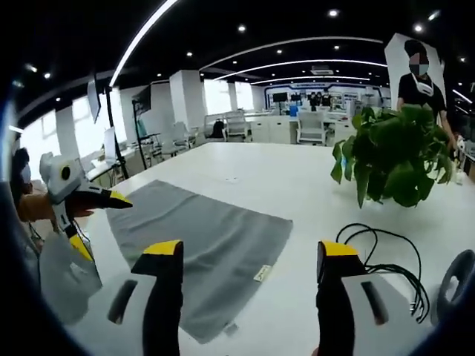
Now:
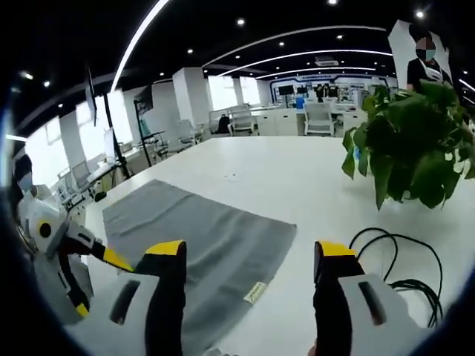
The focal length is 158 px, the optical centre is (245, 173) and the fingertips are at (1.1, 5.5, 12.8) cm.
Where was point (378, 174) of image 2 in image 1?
[360, 180]
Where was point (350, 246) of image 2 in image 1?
[337, 238]
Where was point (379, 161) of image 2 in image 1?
[362, 169]
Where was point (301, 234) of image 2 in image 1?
[296, 227]
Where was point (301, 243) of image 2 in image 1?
[298, 235]
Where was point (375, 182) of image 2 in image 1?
[357, 186]
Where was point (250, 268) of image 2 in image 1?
[256, 255]
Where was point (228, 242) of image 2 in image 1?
[236, 234]
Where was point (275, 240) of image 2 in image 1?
[275, 233]
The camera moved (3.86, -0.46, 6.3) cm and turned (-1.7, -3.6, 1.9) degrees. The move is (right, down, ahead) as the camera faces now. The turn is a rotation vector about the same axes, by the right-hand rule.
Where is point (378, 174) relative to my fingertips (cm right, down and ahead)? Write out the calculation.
In image 1: (360, 180)
Lens distortion: too large to triangulate
Depth by eye ≈ 21.0 cm
Right of the camera ≈ 24.4 cm
Down from the camera ≈ 0.3 cm
Offset = (right, down, depth) - fingertips = (24.4, 0.3, 21.0) - (1.1, 5.5, 12.8) = (23.3, -5.2, 8.2) cm
If I closed now, would that point be between the fingertips? no
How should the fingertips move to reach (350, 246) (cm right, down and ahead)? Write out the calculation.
In image 1: (337, 238)
Lens distortion: too large to triangulate
Depth by eye ≈ 21.9 cm
Right of the camera ≈ 19.5 cm
Down from the camera ≈ 13.6 cm
Offset = (right, down, depth) - fingertips = (19.5, 13.6, 21.9) - (1.1, 5.5, 12.8) = (18.4, 8.1, 9.1) cm
If I closed now, would that point be between the fingertips? no
